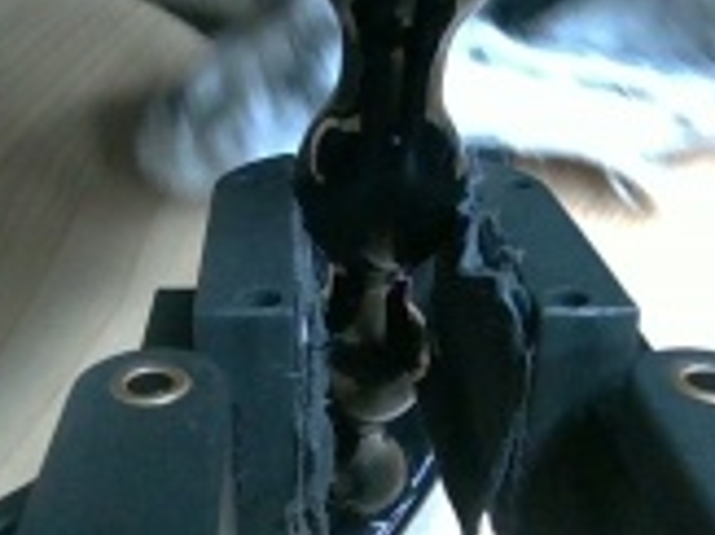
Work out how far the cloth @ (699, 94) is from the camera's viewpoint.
approx. 18.8 centimetres
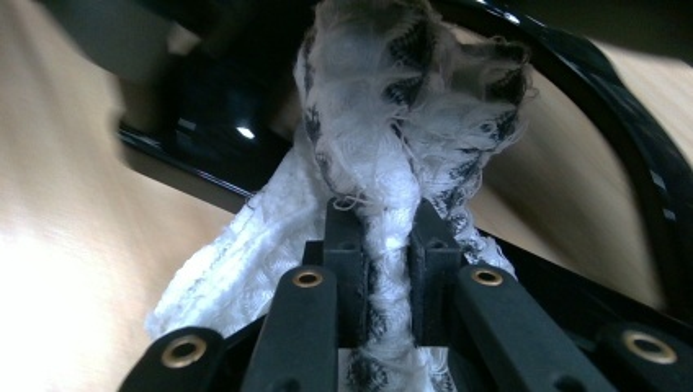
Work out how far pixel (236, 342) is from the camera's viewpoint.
approx. 6.1 centimetres
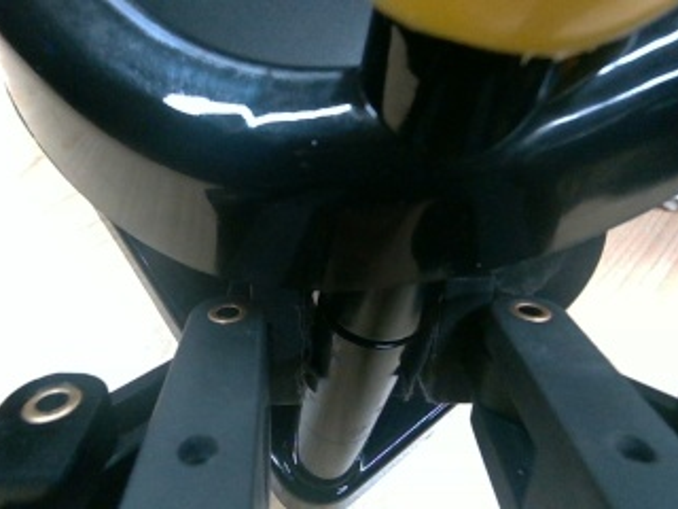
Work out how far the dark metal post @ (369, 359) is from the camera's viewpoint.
approx. 8.6 centimetres
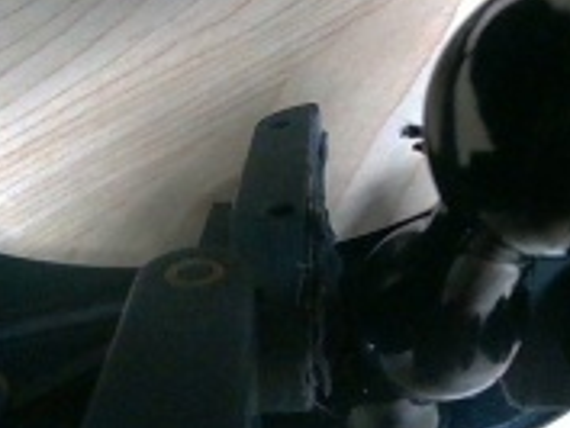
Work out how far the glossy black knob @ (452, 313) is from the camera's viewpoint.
approx. 7.8 centimetres
